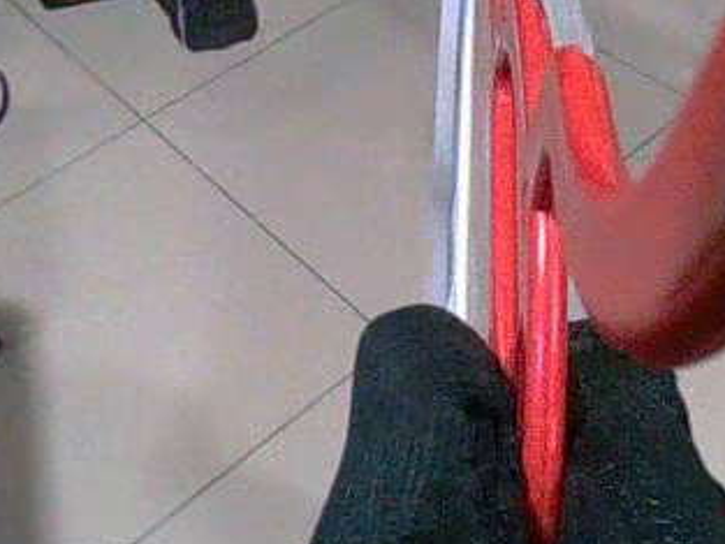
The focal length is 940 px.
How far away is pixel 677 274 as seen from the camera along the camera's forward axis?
0.061 metres

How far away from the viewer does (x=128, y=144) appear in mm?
1308

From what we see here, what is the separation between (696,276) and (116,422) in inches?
40.50

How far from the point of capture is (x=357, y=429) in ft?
0.260

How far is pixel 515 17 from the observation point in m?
0.096

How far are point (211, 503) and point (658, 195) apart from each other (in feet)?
3.069

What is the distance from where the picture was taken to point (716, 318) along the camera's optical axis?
0.202ft

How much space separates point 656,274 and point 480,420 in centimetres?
1.9

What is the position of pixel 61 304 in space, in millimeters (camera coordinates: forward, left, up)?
(1154, 360, -39)

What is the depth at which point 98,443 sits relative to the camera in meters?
1.024

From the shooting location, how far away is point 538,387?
0.073 metres

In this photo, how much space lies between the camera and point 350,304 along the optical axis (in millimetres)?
1067

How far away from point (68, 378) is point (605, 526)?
1.085 metres

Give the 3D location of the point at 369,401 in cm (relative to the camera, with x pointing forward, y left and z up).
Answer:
(8.0, -0.1, -1.1)

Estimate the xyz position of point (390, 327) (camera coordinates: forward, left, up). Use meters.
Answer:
(0.092, -0.003, -0.006)

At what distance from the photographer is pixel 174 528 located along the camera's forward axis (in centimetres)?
94.3
